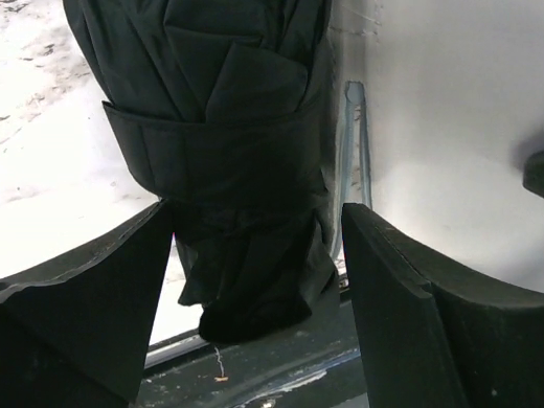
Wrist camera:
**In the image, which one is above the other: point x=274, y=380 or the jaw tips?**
the jaw tips

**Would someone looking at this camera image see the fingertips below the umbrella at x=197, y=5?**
yes

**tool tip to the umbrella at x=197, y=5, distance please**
75 millimetres

